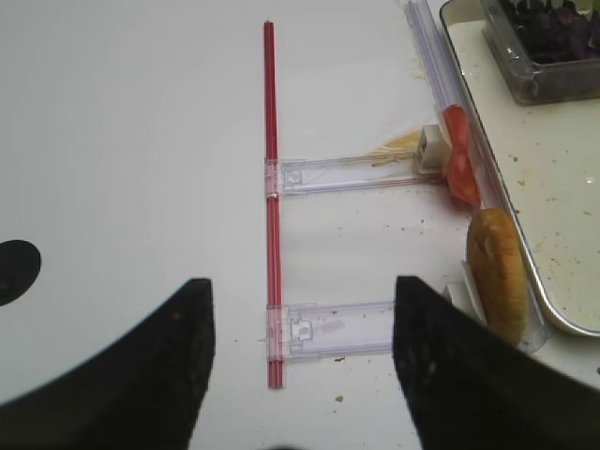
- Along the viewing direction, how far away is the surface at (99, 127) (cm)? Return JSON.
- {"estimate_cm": 41.5}
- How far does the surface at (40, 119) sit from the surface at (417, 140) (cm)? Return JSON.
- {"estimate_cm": 34.0}
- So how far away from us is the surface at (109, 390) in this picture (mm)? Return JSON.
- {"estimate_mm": 67}
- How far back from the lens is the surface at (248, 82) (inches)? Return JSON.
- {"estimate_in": 17.3}
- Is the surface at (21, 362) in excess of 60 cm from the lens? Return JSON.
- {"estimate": false}
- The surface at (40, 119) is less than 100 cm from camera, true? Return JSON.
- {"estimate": true}
